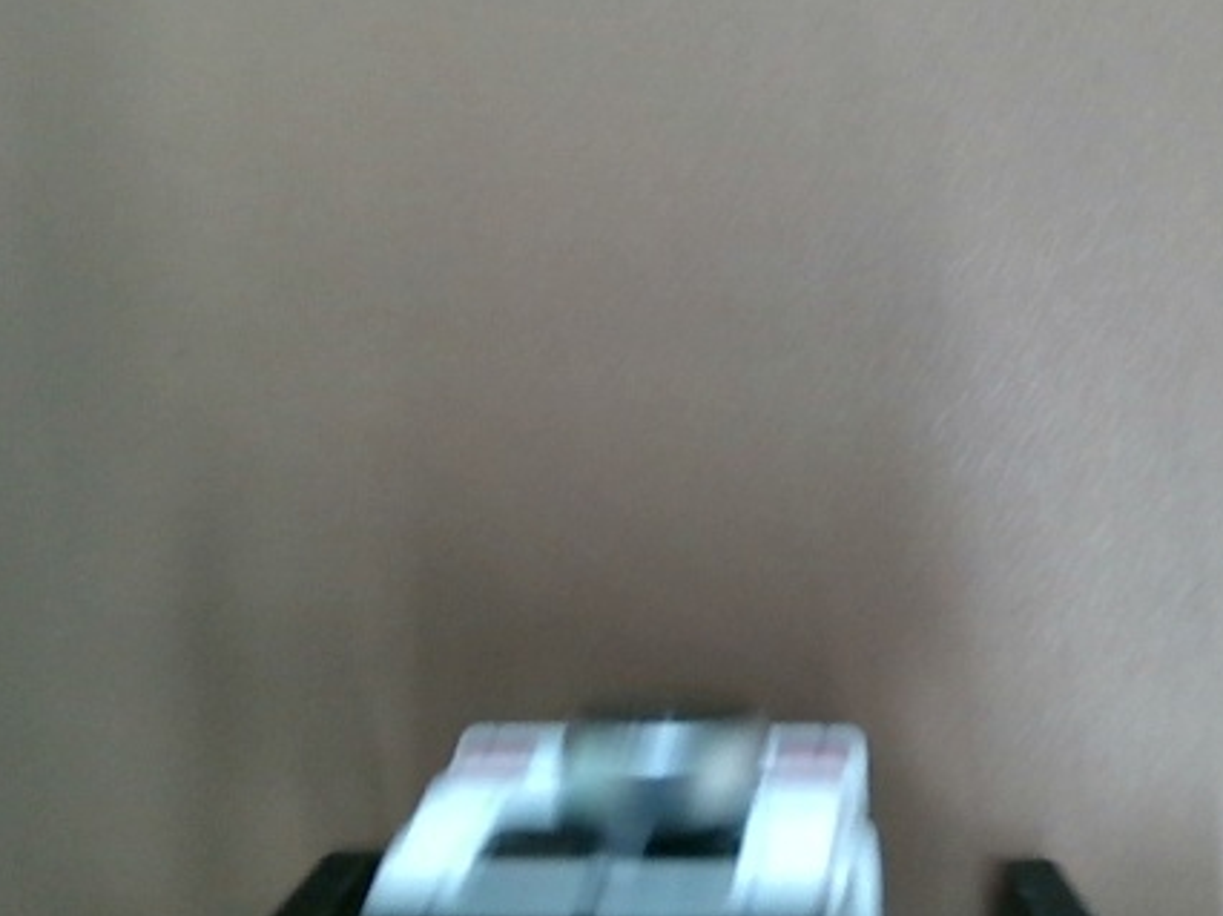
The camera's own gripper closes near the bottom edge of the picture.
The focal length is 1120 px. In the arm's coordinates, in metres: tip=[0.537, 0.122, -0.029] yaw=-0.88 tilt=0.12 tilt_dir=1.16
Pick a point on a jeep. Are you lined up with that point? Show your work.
Jeep: pixel (655, 862)
Spot straight below the gripper: (697, 878)
Gap right in the image ≈ 0.002 m
Gap up in the image ≈ 0.018 m
Image right, in the arm's axes = (cos(yaw), sin(yaw)) = (cos(-0.88), sin(-0.88)) = (0.637, -0.771)
Image up, in the arm's axes = (-sin(yaw), cos(yaw)) = (0.771, 0.637)
Move = gap right × image right + gap up × image up = 0.002 × (0.637, -0.771) + 0.018 × (0.771, 0.637) = (0.015, 0.010) m
Goal = tip + move = (0.537, 0.122) + (0.015, 0.010) = (0.552, 0.132) m
Length of the move = √(0.015² + 0.010²) = 0.018 m
Lined up (within 0.02 m)? 0.018 < 0.02, so yes
